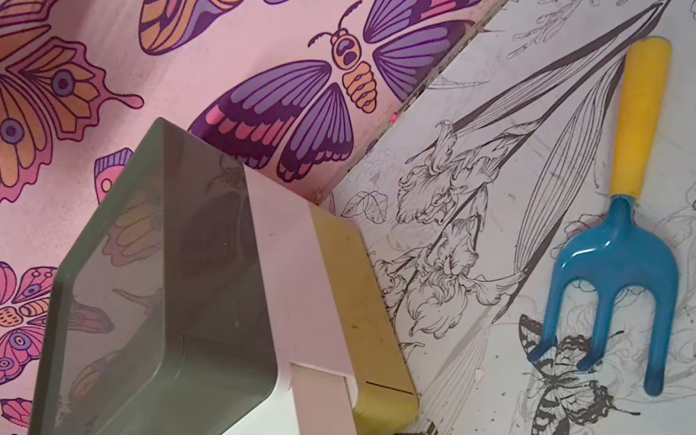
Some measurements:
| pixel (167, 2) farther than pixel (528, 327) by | 3.6 inches |
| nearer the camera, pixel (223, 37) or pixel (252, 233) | Pixel (252, 233) |
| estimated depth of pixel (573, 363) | 11.4 inches |
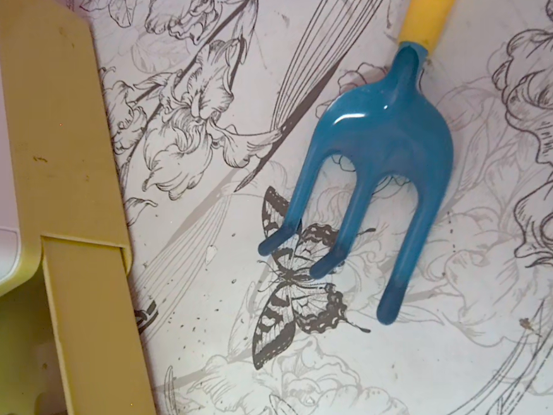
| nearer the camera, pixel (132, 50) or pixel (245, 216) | Pixel (245, 216) |
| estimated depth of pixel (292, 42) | 9.8 inches |
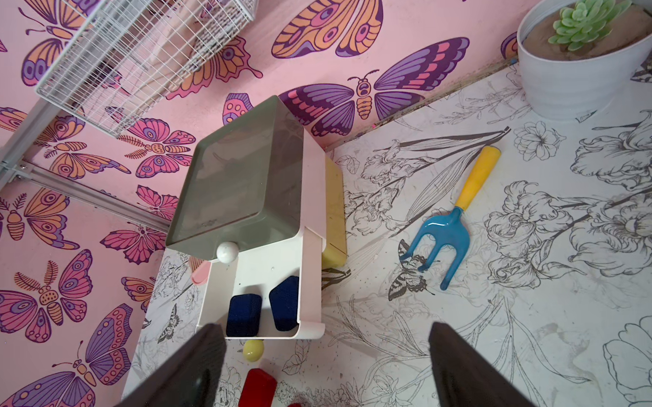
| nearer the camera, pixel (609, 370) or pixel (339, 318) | Pixel (609, 370) |
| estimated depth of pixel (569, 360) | 10.4 inches |
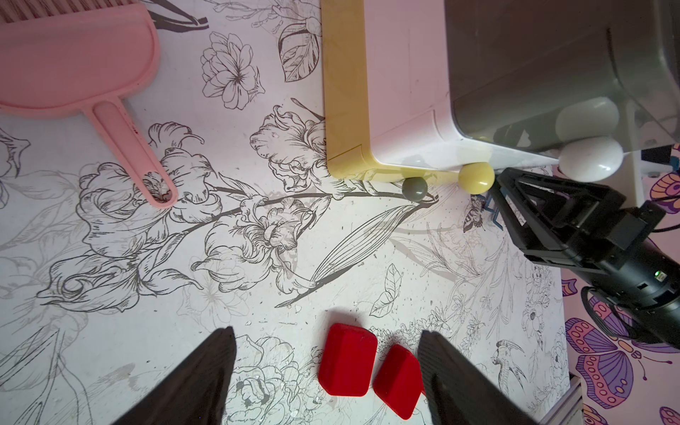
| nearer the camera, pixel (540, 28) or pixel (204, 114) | Pixel (540, 28) |
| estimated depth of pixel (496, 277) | 16.6 inches |
